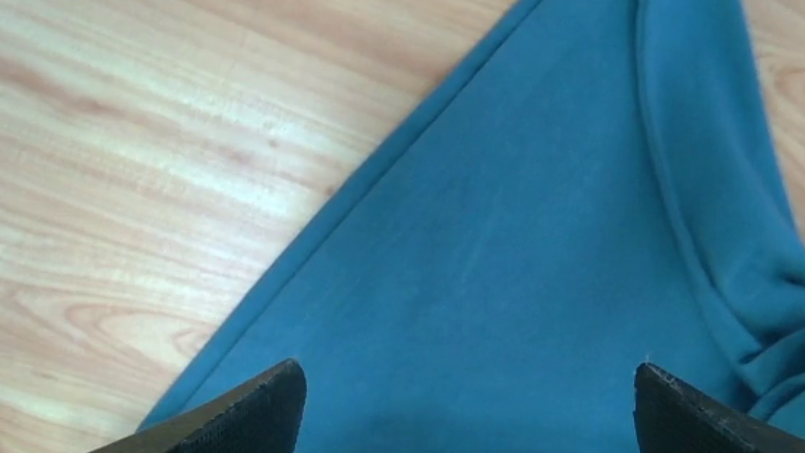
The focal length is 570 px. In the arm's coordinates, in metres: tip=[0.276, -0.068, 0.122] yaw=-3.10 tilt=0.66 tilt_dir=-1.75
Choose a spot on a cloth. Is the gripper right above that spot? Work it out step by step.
Cloth: pixel (573, 219)
Going straight down, the gripper lands at: (427, 294)
Offset right in the picture ≈ 0.066 m
Offset up in the picture ≈ 0.032 m
Picture right, in the arm's axes = (cos(yaw), sin(yaw)) = (cos(-3.10), sin(-3.10)) = (-0.999, -0.042)
Picture up, in the arm's axes = (-sin(yaw), cos(yaw)) = (0.042, -0.999)
Move = offset right · picture right + offset up · picture up = 0.066 · (-0.999, -0.042) + 0.032 · (0.042, -0.999) = (-0.065, -0.035) m
New position = tip + move = (0.276, -0.068) + (-0.065, -0.035) = (0.211, -0.103) m
Length of the move = √((-0.065)² + (-0.035)²) = 0.074 m
Lined up (within 0.02 m)? 0.074 ≥ 0.02, so no
